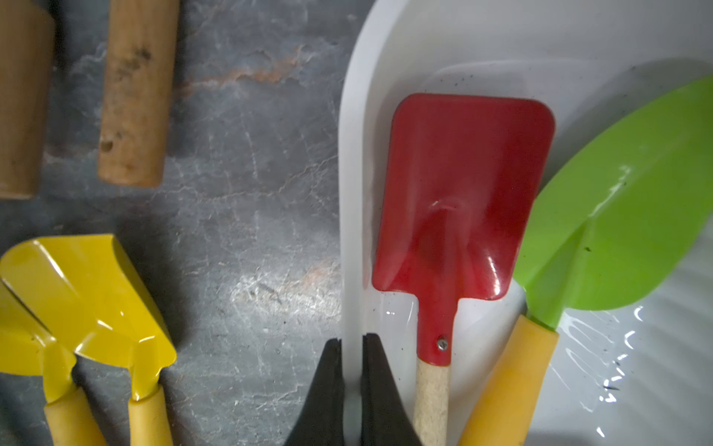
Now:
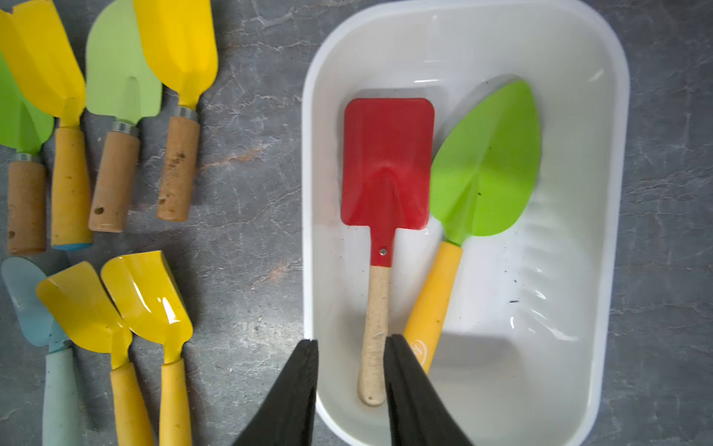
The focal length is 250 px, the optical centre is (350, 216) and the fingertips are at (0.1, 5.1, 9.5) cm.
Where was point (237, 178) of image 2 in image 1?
[252, 115]
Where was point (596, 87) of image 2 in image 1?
out of view
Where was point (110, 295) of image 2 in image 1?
[23, 303]
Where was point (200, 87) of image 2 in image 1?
out of view
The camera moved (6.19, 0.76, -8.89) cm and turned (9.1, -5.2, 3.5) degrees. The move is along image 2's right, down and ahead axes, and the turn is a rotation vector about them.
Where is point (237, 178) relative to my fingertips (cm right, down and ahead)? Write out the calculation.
Match in image 1: (252, 115)
Lens distortion: small
With the camera's turn undone = (252, 115) rotated by (-9.1, 5.2, -3.5) degrees = (277, 166)
Parallax in x = 277 − 237 = 40 px
Pixels from centre = 277 − 350 = -73 px
Depth = (focal length × move right − pixels from centre × move ahead) ÷ parallax = (250 × 6.19 − (-73) × (-8.89)) ÷ 40 = (1547.5 − 648.97) ÷ 40 = 898.53 ÷ 40 = 22.5 cm
Right of the camera ≈ -10.2 cm
Down from the camera ≈ -3.1 cm
Offset = (right, down, depth) − fingertips = (-10.2, -3.1, 22.5) − (0.1, 5.1, 9.5) = (-10.3, -8.2, 13.0) cm
Between the fingers? no
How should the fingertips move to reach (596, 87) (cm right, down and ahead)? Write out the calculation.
Match in image 1: out of view, so can't triangulate
Depth ≈ 13.3 cm
Right of the camera ≈ 13.2 cm
Down from the camera ≈ -6.4 cm
Offset = (right, down, depth) − fingertips = (13.2, -6.4, 13.3) − (0.1, 5.1, 9.5) = (13.1, -11.5, 3.8) cm
Between the fingers? no
